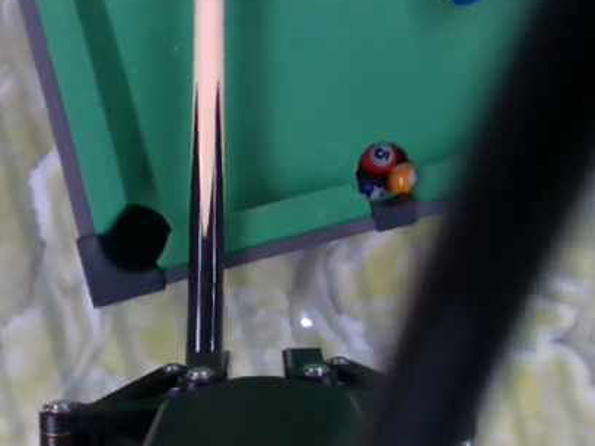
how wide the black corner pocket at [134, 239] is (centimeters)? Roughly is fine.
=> 3 centimeters.
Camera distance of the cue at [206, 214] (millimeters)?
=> 341 millimeters.
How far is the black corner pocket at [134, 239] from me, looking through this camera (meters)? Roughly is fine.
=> 0.37 meters.
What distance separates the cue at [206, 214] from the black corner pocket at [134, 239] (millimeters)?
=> 52 millimeters.
